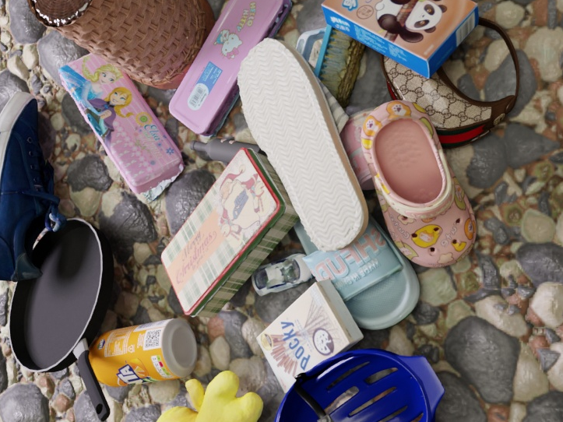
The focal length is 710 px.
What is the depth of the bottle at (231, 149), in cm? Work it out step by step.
Edges: (191, 148), (265, 154)
Real span across the line of sight ~ 9.8 cm
Span in pixels = sqrt((265 - 191)**2 + (154 - 148)**2) = 74 px
Depth = focal length * real span / span in pixels = 710 * 9.8 / 74 = 94.0 cm
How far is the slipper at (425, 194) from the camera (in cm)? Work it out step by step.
Edges: (381, 104), (451, 264)
Real span across the line of sight ~ 18.5 cm
Span in pixels = sqrt((451 - 381)**2 + (264 - 104)**2) = 175 px
Depth = focal length * real span / span in pixels = 710 * 18.5 / 175 = 75.1 cm
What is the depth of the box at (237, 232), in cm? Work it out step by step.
Edges: (275, 173), (179, 302)
Real span across the line of sight ~ 20.2 cm
Span in pixels = sqrt((275 - 179)**2 + (302 - 173)**2) = 161 px
Depth = focal length * real span / span in pixels = 710 * 20.2 / 161 = 89.1 cm
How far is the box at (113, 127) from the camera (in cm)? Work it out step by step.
Edges: (79, 58), (166, 188)
Real span across the line of sight ~ 22.2 cm
Span in pixels = sqrt((166 - 79)**2 + (188 - 58)**2) = 156 px
Depth = focal length * real span / span in pixels = 710 * 22.2 / 156 = 101.0 cm
